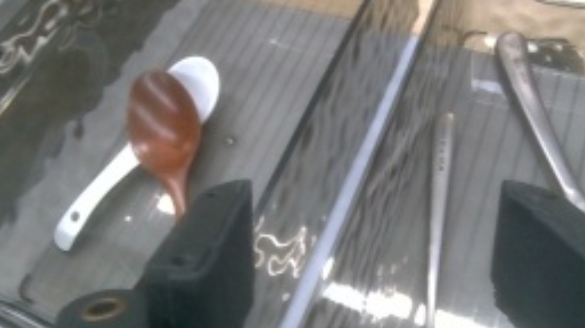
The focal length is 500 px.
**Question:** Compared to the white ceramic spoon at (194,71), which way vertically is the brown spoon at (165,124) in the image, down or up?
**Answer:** down

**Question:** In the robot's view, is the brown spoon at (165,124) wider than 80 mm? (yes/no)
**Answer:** no

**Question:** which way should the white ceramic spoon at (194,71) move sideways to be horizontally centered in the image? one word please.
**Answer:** right

